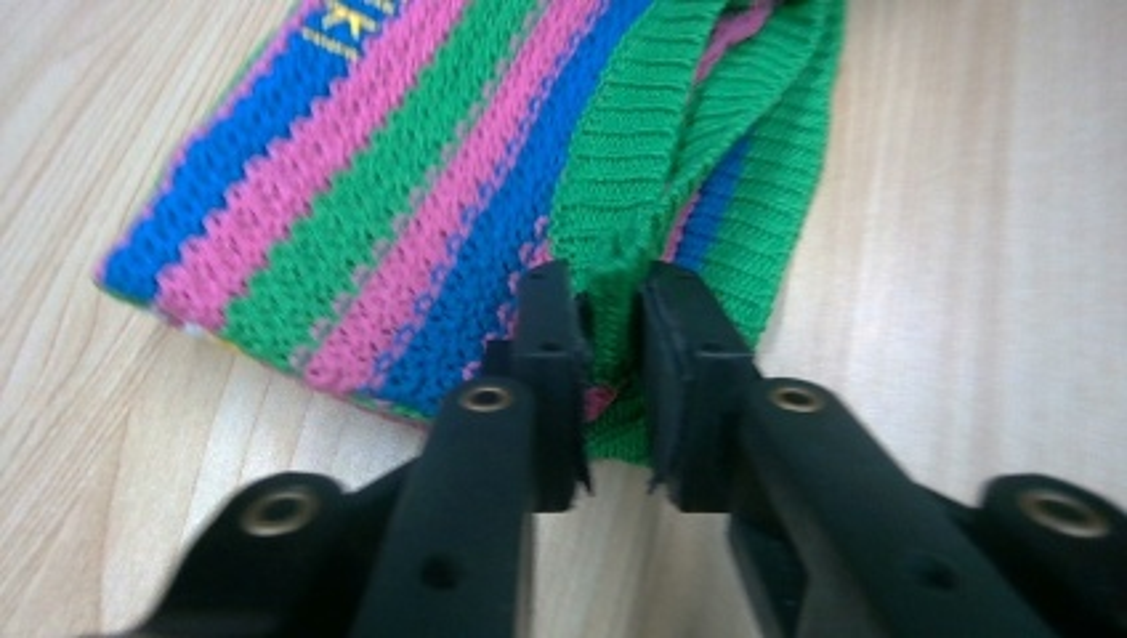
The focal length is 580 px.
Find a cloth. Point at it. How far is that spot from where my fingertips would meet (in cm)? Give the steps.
Where the fingertips would meet: pixel (615, 329), depth: about 11.2 cm
Cloth: pixel (445, 142), depth: about 11.7 cm
Forward = object depth - fingertip depth = 11.7 - 11.2 = 0.5 cm
Right of the fingertips: about -3.4 cm
Down from the fingertips: about -3.8 cm
Straight-line distance = sqrt(forward^2 + right^2 + down^2) = sqrt(0.5^2 + (-3.4)^2 + (-3.8)^2) = 5.1 cm
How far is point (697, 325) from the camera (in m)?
0.082
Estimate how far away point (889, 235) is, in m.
0.123
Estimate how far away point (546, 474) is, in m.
0.080
